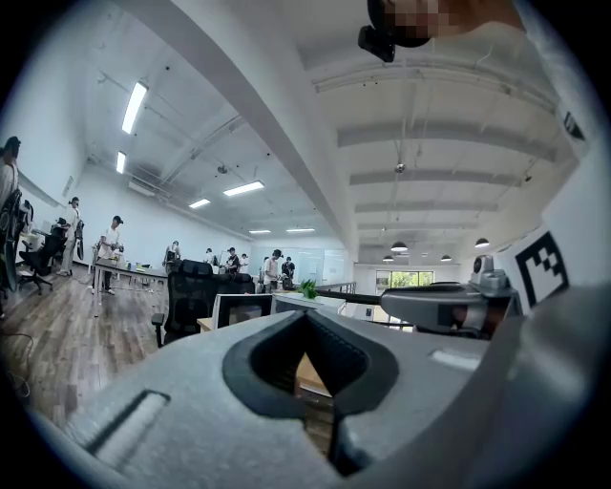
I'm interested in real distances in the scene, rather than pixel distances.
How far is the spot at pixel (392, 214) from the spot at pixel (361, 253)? About 243.2 centimetres apart.
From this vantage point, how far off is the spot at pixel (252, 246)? 649.6 centimetres, roughly.
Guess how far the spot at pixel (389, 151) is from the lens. The depth is 246.5 centimetres.
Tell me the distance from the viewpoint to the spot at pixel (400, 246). Close to 388.9 centimetres.
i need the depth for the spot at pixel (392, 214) 444.7 centimetres or so.
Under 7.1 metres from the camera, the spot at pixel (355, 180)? Yes.
